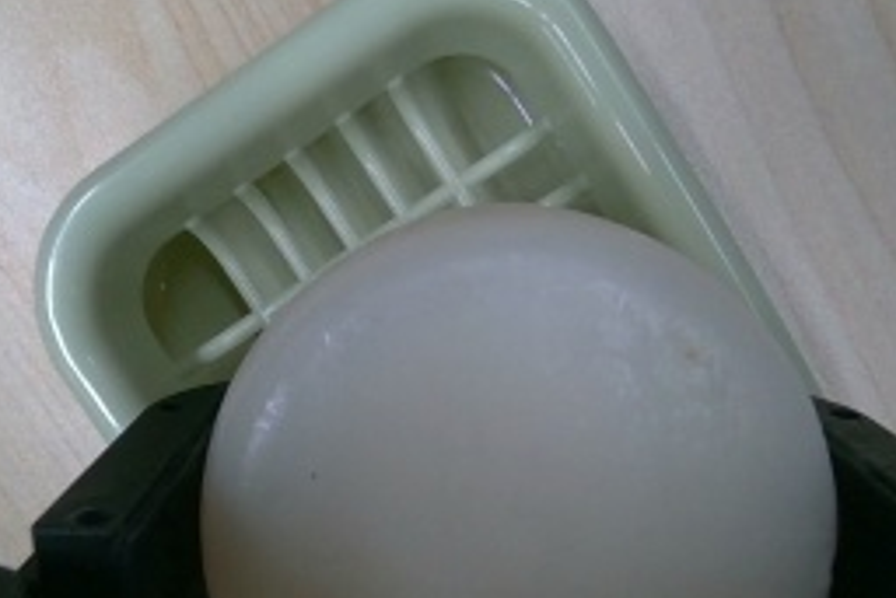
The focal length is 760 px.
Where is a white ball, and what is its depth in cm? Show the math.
Position in the image: (519, 480)
Endpoints: (204, 500), (831, 500)
Size in the image = 831 - 204 = 627 px
Physical size ≈ 6.3 cm
Depth = focal length · physical size / size in the image = 760 · 6.3 / 627 = 7.6 cm
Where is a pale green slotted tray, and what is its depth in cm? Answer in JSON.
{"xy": [449, 96], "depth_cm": 11.3}
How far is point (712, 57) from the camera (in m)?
0.12
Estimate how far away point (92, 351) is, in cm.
10.1
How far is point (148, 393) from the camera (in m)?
0.10
